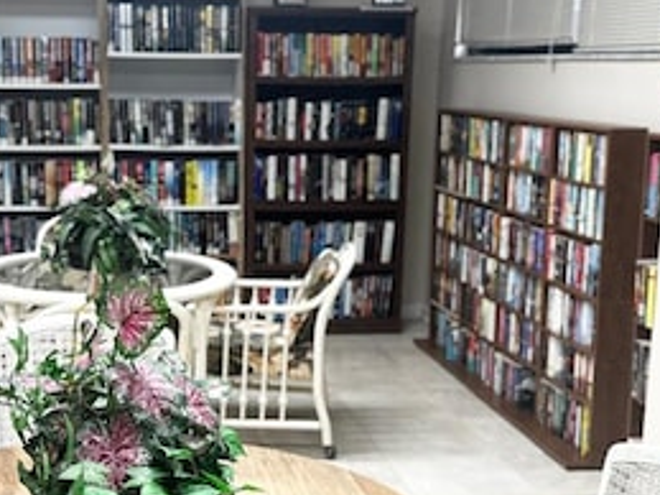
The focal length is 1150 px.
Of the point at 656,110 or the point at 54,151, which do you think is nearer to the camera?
the point at 656,110

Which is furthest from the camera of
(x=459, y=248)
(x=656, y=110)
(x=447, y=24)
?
(x=447, y=24)

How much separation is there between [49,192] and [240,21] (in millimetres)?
1421

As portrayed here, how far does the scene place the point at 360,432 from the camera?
4850mm

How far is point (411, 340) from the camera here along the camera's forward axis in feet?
21.7

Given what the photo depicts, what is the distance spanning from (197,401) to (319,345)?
3085 mm

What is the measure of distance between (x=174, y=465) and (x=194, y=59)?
548 cm

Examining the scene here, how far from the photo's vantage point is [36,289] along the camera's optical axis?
4126 mm

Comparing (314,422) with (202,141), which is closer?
(314,422)

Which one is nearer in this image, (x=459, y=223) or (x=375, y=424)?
(x=375, y=424)

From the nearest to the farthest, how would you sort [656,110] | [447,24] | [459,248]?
1. [656,110]
2. [459,248]
3. [447,24]

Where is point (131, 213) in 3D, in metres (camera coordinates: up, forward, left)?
(0.12, 3.88, 0.68)

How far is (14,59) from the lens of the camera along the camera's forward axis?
6.18m

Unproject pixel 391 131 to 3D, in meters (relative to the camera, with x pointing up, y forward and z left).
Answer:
(0.65, 6.62, -0.34)

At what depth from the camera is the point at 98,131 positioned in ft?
20.7

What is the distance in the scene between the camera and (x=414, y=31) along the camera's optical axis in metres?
6.64

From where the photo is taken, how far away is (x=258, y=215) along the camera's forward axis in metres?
6.62

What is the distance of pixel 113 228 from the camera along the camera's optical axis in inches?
149

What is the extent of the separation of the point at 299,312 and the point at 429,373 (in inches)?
62.7

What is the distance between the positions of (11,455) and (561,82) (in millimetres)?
3940

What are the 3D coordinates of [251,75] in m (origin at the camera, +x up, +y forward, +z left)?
(0.94, 6.36, 0.44)

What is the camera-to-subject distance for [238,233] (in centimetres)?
651

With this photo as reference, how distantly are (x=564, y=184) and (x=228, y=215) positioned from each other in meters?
2.36
